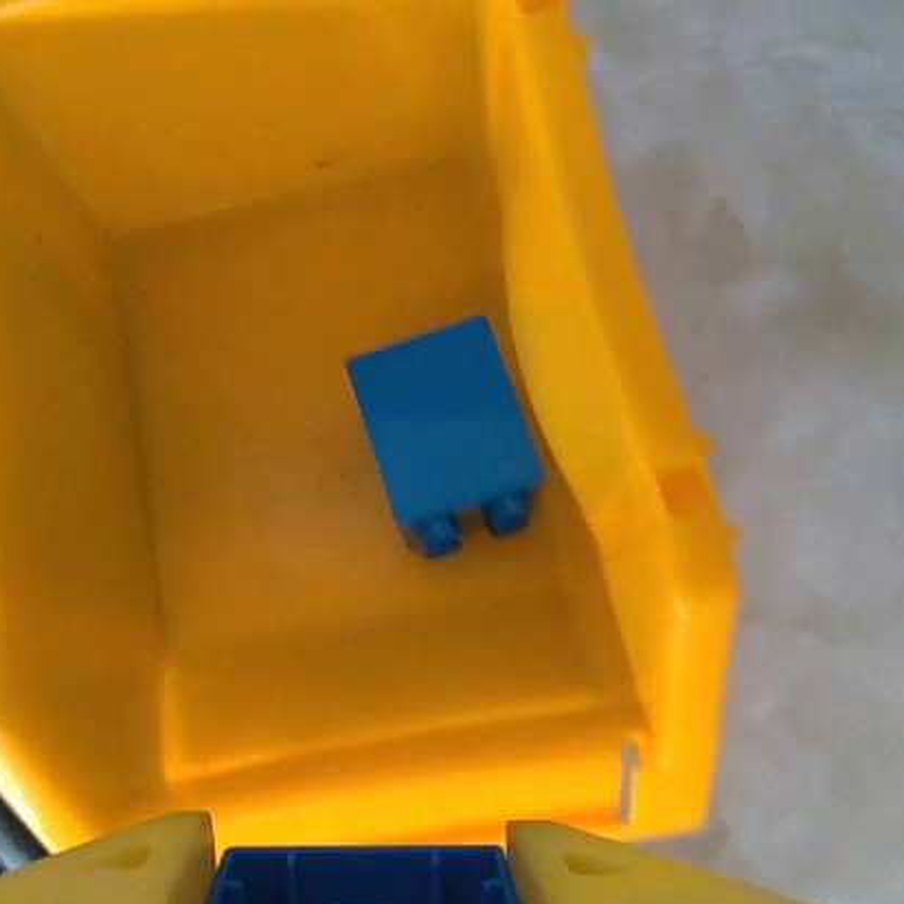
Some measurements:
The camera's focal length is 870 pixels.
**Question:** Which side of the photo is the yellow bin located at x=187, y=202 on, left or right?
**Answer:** left

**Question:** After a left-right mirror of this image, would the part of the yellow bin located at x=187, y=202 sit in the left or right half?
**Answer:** right

